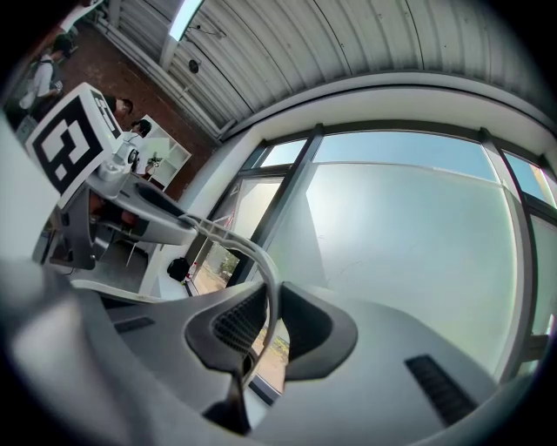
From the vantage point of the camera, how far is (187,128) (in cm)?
179.0

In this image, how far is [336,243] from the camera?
686 mm

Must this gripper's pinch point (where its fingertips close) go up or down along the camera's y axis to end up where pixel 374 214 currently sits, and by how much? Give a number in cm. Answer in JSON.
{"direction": "up", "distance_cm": 8.1}

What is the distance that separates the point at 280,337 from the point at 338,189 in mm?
971

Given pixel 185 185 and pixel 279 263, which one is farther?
pixel 185 185

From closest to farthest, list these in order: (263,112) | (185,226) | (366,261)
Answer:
(185,226) → (366,261) → (263,112)

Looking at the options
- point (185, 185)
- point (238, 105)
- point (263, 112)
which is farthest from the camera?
point (185, 185)

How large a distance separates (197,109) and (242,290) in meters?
2.555

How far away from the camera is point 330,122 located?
1151 millimetres

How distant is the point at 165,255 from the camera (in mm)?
1148

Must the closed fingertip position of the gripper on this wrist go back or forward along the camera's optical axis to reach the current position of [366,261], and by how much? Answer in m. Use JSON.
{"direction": "forward", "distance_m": 0.450}

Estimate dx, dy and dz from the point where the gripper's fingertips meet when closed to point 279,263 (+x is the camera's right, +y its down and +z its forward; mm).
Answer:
(24, 225, 706)

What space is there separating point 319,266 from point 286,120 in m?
1.586

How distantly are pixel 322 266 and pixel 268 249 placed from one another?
39.3 cm

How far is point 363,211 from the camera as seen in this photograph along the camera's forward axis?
2.236ft

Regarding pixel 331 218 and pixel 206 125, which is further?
pixel 206 125

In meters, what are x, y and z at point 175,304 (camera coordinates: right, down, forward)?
(-0.056, 0.047, 0.055)

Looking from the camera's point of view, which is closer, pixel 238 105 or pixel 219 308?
pixel 219 308

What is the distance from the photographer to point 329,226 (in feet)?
2.477

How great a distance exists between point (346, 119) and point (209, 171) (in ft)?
5.684

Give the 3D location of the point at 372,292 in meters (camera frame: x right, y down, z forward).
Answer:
(0.432, 0.330, 0.479)

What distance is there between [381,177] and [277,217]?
76.4cm

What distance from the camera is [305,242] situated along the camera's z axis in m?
0.794

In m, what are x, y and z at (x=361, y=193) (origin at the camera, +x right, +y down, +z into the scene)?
(0.529, -0.162, 0.735)

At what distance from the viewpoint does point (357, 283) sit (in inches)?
21.01

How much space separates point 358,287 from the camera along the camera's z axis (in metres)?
0.522

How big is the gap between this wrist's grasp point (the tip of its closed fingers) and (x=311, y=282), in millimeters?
643
